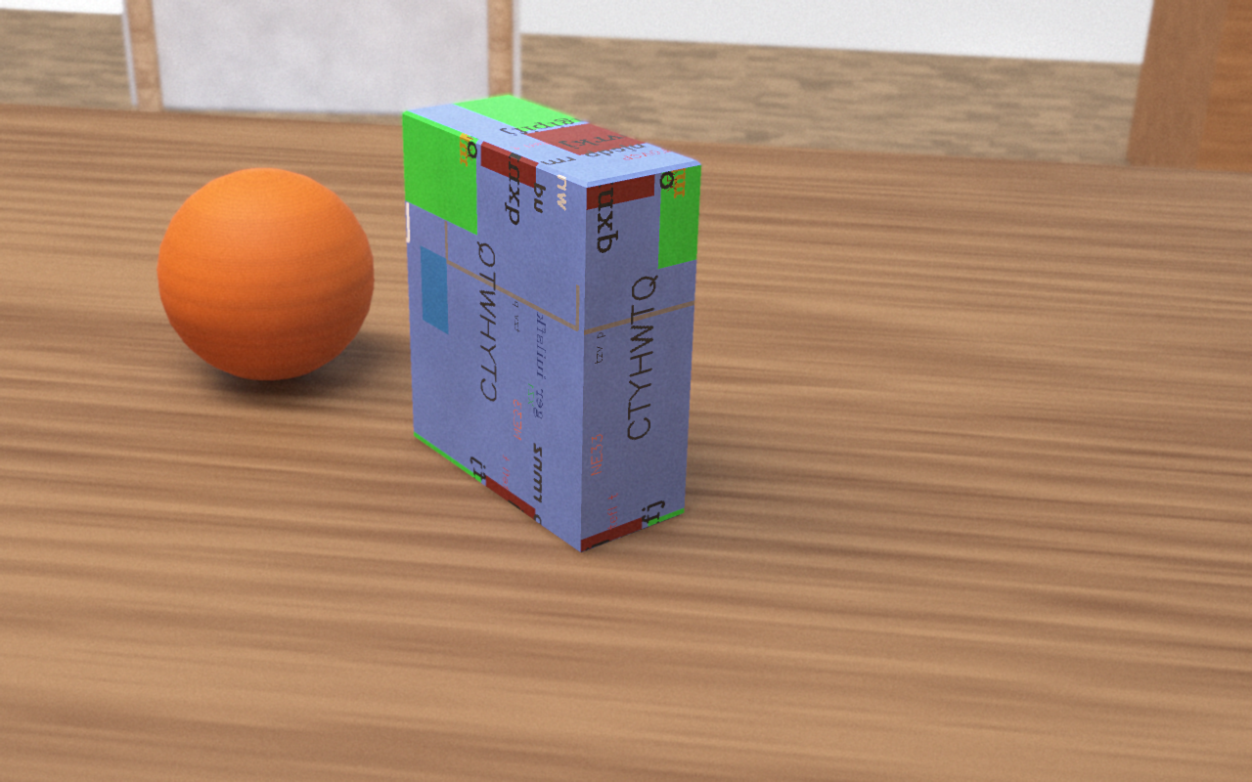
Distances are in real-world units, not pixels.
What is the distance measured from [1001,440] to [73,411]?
0.24 meters

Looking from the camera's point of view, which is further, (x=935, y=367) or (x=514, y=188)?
(x=935, y=367)

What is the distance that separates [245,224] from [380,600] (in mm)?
116

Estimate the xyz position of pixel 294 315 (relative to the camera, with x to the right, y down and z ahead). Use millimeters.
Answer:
(-84, -19, 369)

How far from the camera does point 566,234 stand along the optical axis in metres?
0.29

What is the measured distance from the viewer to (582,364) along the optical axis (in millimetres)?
300

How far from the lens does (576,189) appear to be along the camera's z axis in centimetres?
28.7

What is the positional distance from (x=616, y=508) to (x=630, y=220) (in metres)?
0.07

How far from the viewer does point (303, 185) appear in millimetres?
380

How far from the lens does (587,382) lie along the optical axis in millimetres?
303

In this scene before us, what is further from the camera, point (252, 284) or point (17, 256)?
point (17, 256)

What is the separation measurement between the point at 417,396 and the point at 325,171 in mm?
247

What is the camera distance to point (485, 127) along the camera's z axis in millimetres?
321

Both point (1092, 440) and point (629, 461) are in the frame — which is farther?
point (1092, 440)

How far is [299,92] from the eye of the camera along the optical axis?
1.58 m

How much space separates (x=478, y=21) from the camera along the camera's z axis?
1.55m

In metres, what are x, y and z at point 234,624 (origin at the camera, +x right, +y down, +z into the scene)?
(-0.078, 0.047, 0.292)
